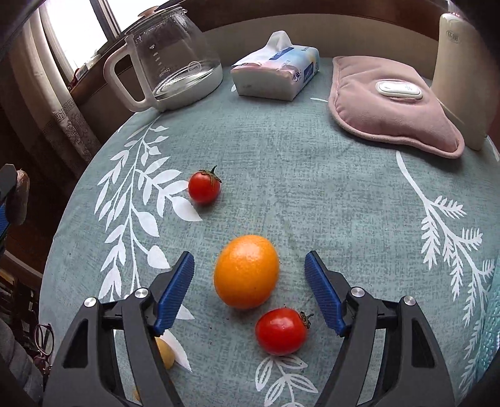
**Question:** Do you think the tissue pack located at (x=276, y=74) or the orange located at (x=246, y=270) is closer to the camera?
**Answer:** the orange

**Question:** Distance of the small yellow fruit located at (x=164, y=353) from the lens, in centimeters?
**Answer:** 9.3 centimeters

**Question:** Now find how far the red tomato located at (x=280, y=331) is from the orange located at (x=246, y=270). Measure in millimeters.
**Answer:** 38 millimeters

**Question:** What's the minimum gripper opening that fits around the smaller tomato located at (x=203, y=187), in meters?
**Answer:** 0.029 meters

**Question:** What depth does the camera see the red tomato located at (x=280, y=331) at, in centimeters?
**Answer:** 8.2 centimeters

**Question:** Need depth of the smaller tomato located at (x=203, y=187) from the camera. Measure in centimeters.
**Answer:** 15.2 centimeters

